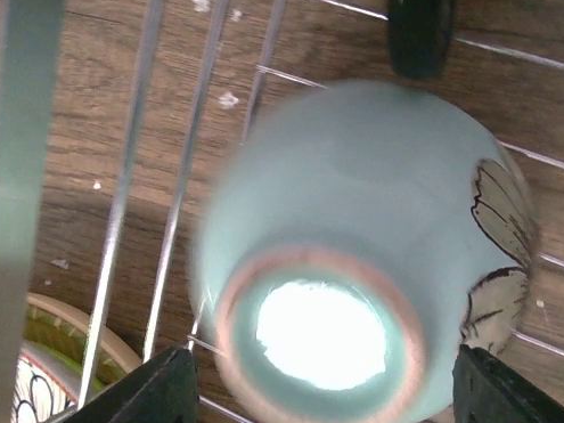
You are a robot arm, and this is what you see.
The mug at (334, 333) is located 0.01 meters from the end effector's fingertips.
